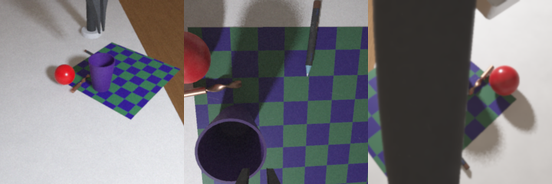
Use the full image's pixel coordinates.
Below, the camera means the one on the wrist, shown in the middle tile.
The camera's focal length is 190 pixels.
distance from camera to the cup seen at (230,145)? Round it.

The cup seen at (230,145) sits about 28 cm away.

Let me know the depth of the pen seen at (312,35). Round it.

Approximately 29 cm.

Report the point-to-point distance between the cup seen at (230,145) and the pen seen at (312,35). Round it.

About 21 cm.

What's the distance from my viewpoint to pixel (287,102)? Round it.

Roughly 31 cm from the viewpoint.

